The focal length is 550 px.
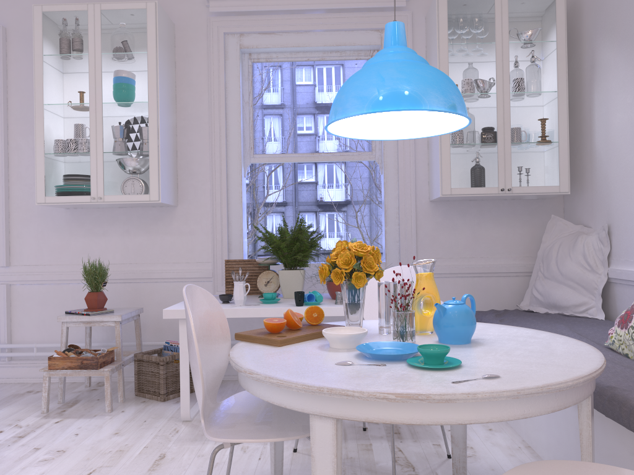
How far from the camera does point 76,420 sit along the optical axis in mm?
3028

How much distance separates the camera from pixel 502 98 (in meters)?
3.49

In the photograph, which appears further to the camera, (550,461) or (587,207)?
(587,207)

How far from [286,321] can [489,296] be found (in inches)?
93.9

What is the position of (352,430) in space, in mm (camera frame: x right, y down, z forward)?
(181, 983, 2798)

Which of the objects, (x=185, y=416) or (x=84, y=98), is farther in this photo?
(x=84, y=98)

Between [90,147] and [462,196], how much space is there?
8.00 ft

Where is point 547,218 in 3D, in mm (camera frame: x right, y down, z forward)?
(1627, -133, 3873)

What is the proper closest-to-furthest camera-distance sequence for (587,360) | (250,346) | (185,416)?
1. (587,360)
2. (250,346)
3. (185,416)

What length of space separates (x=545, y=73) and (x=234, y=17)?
2.15 m

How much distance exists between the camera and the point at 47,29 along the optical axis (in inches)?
140

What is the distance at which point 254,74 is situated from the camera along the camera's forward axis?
13.4 feet

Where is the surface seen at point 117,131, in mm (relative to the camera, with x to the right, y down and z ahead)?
(-1288, -687, 3552)

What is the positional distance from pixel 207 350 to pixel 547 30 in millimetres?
3008

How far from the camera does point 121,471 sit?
2343mm

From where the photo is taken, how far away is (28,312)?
3.96 meters

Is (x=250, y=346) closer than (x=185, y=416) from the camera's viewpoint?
Yes

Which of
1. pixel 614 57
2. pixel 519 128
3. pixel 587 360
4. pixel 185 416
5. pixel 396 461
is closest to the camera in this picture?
pixel 587 360

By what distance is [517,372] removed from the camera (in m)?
1.38

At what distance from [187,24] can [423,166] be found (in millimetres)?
1973

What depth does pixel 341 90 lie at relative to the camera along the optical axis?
2.07 meters

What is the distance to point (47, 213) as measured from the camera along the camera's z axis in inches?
156

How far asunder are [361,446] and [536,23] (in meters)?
2.78
